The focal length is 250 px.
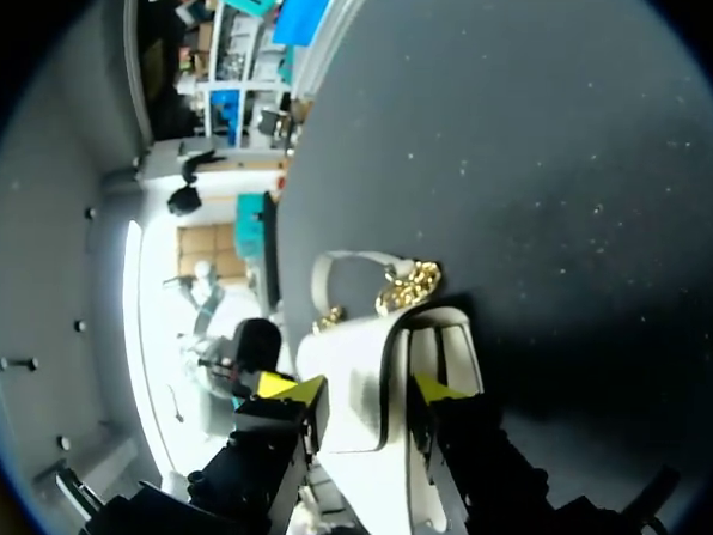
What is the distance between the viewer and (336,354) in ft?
0.480

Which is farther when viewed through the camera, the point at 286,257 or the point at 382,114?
the point at 286,257

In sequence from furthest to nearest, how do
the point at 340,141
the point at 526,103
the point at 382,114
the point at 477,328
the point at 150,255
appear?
the point at 150,255
the point at 340,141
the point at 382,114
the point at 477,328
the point at 526,103

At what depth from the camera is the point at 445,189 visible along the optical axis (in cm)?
12.4

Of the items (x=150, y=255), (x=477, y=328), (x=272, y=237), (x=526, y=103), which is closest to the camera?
(x=526, y=103)

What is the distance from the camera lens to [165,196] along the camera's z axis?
2845 millimetres

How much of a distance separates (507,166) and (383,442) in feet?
0.429

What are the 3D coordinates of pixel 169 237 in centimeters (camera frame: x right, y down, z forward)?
(-254.3, -44.0, 274.8)

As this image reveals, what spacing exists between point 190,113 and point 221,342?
3834 mm

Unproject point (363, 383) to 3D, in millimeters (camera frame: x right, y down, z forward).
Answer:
(3, 55, 112)

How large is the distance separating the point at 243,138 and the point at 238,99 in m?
0.860

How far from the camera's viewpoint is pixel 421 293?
0.135 m

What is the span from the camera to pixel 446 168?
0.122m

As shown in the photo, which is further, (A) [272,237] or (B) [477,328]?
(A) [272,237]

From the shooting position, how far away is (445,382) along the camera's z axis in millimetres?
105

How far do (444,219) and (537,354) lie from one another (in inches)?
3.19

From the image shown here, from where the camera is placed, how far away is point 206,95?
1.937 meters

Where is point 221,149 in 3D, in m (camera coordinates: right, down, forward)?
(-1.896, -1.678, 2.928)

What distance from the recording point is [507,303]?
0.092 metres

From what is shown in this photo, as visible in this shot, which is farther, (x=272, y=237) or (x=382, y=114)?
(x=272, y=237)

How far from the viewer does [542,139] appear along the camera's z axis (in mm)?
69

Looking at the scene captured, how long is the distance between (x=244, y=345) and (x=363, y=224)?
0.725 feet

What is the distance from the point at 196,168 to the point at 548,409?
372.3 cm
